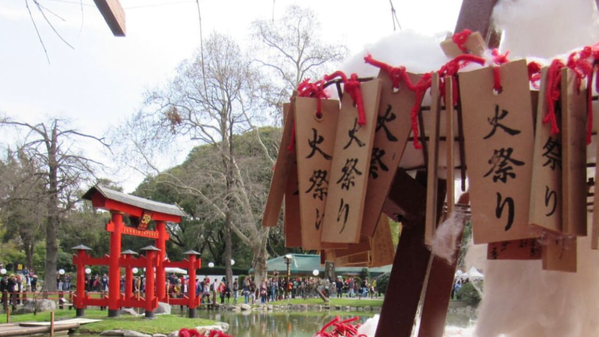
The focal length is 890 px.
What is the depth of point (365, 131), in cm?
79.0
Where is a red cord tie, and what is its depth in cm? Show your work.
Pixel: (553, 93)
Edge pixels: (551, 133), (555, 59)
Size in pixels = √((555 − 551)² + (133 − 59)²) = 74 px
True size ≈ 6.0 cm
Distance = focal length × true size ÷ size in pixels = 890 × 6.0 ÷ 74 = 72.2 cm
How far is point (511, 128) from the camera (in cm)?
73.8
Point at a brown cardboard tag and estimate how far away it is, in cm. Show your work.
Pixel: (498, 151)
Edge pixels: (501, 65), (501, 240)
Size in pixels = 240 − 65 = 175 px
True size ≈ 14.5 cm
Distance = focal length × true size ÷ size in pixels = 890 × 14.5 ÷ 175 = 73.7 cm
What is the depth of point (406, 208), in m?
0.86
